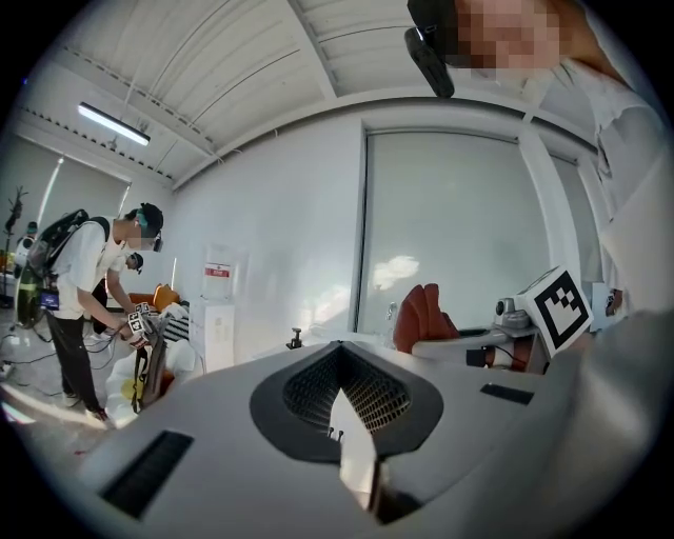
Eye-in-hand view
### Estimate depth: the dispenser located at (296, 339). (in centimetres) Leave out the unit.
63.4

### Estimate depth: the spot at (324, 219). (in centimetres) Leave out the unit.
112.5

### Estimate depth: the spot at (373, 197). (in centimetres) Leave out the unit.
121.1

